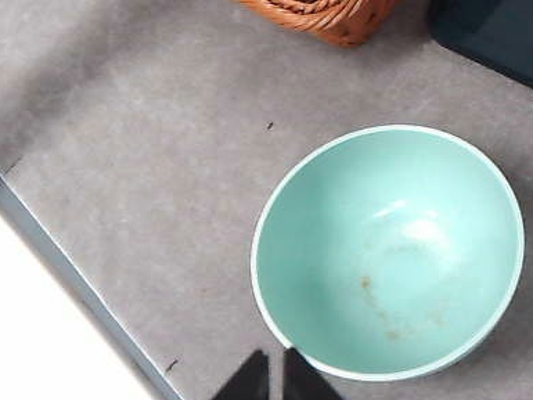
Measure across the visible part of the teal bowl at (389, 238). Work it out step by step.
True size ≈ 11.9 cm
Edge pixels: (252, 253), (522, 253)
Size in the image = 522 - 252 = 270 px
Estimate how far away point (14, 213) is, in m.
0.456
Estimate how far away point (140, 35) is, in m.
0.478
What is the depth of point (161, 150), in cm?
42.1
